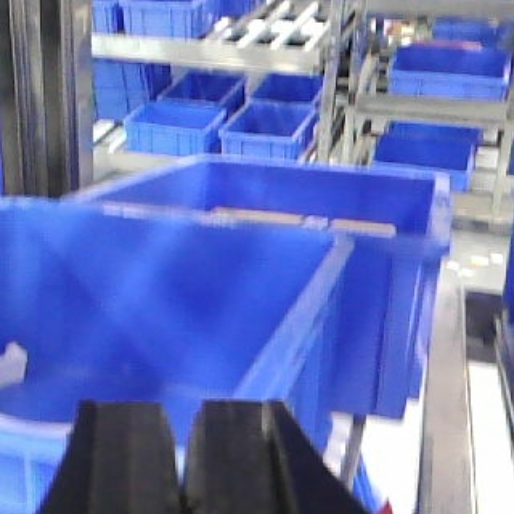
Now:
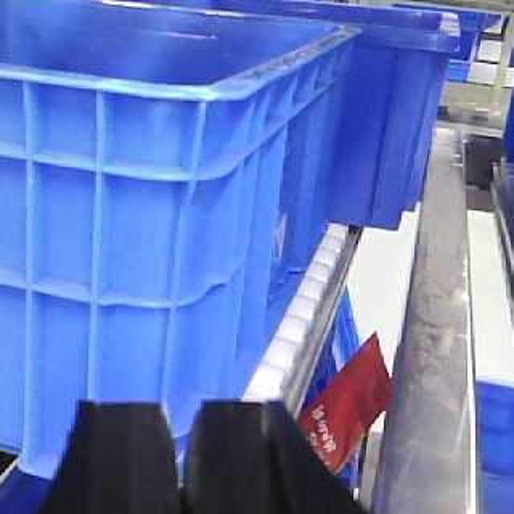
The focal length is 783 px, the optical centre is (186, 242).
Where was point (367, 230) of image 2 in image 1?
[370, 422]
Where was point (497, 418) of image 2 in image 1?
out of view
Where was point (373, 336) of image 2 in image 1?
[386, 505]
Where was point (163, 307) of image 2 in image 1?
out of view
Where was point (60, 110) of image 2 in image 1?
hidden
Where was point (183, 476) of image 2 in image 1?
on the gripper
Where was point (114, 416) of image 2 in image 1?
on the gripper
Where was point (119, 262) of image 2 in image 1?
out of view
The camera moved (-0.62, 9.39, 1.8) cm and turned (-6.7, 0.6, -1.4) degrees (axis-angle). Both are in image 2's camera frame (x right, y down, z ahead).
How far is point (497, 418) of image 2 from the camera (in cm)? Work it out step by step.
Same point in image 1: out of view, so can't triangulate
Depth ~ 124.6 cm
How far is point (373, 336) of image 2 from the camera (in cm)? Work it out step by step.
Same point in image 1: (386, 505)
Lens distortion: small
Corrected for the turn = (386, 505) rotated by (6.7, -0.6, 1.4) degrees = (366, 410)
Disparity in y = 410 - 336 = 74 px
Pixels from centre = 410 - 242 = 168 px
Depth = (focal length * move down - pixels from centre * move ahead) / disparity = (783 * 9.39 - 168 * 1.8) / 74 = (7352.37 - 302.4) / 74 = 7049.97 / 74 = 95.3 cm
